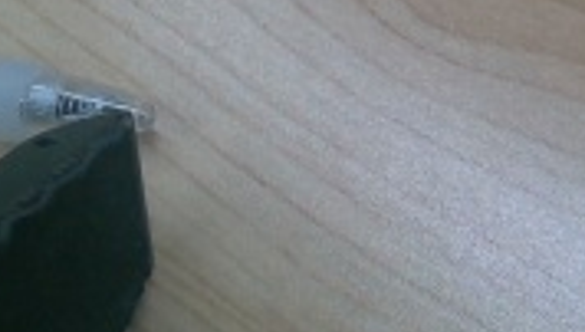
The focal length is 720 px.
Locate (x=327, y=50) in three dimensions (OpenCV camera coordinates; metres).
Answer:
(0.006, -0.018, 0.112)

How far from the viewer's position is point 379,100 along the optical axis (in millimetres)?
107

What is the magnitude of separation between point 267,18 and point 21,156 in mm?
50

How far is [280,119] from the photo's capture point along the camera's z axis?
0.356ft

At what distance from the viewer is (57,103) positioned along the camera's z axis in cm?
10.8

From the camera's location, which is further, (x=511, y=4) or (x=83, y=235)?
(x=511, y=4)

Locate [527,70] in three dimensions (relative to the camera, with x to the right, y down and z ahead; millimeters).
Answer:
(36, -14, 104)

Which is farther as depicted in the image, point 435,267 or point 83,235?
point 435,267

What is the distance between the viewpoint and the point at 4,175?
0.242ft

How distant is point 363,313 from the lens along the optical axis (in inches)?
3.80

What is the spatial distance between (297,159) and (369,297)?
2.3 centimetres

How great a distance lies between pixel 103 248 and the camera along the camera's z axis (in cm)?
8.0

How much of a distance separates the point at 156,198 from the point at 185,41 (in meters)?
0.03

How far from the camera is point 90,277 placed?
78 mm

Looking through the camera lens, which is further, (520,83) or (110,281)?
(520,83)

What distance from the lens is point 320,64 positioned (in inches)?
4.37

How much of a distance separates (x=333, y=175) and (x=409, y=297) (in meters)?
0.02

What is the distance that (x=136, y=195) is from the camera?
0.279ft

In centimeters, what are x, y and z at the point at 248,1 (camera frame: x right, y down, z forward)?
(-0.7, -2.7, 11.7)

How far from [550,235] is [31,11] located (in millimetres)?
89
